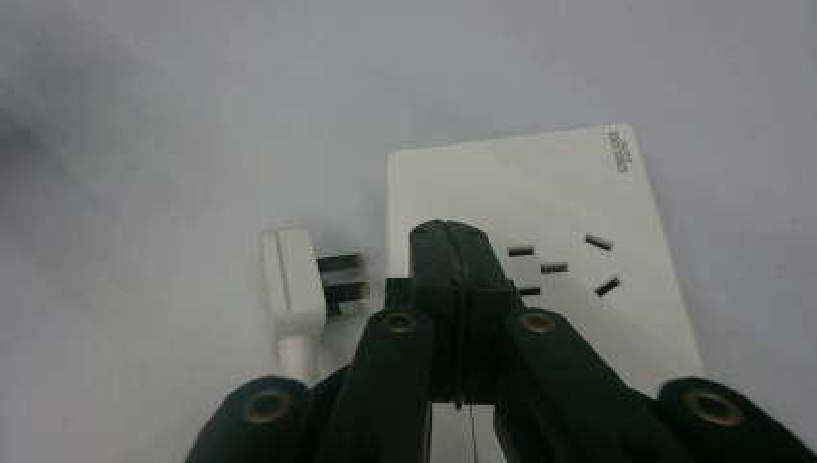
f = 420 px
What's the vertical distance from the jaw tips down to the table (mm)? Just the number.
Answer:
44
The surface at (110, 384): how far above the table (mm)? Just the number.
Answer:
0
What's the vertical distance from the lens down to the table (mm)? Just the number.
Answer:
151
